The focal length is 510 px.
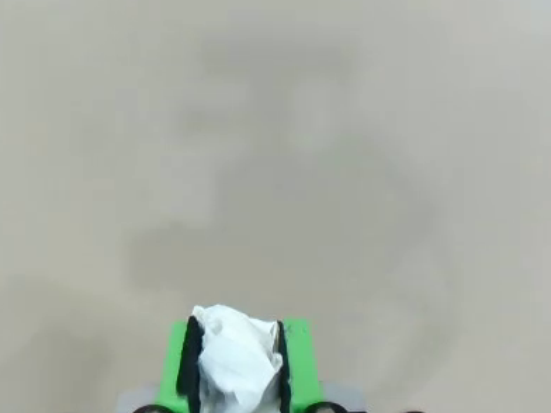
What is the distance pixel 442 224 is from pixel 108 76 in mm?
198

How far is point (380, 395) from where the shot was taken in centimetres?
29.1

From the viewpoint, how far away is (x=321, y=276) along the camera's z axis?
0.28m

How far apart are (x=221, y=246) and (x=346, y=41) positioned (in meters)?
0.13

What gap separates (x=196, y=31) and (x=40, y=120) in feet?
0.32

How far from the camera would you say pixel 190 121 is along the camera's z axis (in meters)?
0.26

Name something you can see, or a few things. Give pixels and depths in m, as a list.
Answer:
- crumpled paper wad (234, 387): 0.128 m

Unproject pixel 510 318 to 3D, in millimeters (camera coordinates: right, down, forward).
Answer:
(146, 68, 289)

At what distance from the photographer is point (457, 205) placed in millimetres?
275

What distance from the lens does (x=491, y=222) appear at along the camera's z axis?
27.8 centimetres

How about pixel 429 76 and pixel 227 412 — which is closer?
pixel 227 412

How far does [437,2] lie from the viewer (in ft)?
0.84

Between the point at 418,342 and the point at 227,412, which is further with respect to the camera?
the point at 418,342

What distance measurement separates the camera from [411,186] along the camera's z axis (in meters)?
0.27

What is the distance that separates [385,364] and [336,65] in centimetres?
17.2

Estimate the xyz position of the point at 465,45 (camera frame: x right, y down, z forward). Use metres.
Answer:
(0.106, -0.089, 0.262)

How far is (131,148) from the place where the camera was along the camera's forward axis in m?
0.26

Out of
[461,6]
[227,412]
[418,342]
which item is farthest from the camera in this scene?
[418,342]
